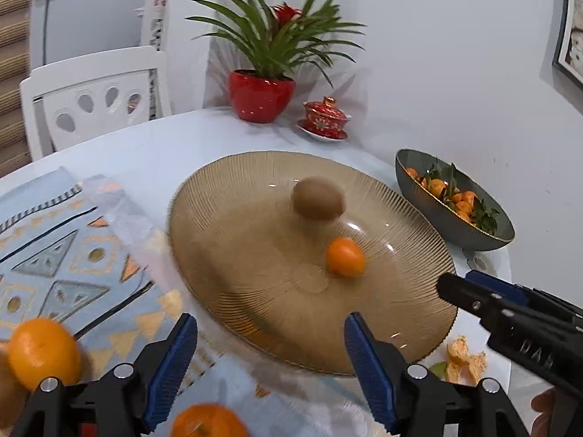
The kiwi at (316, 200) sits 29.6 cm from the camera.
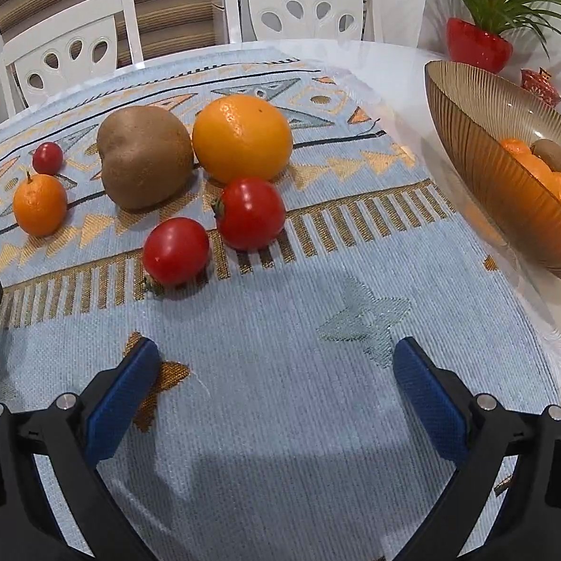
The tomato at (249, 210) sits 12.1 cm from the camera.
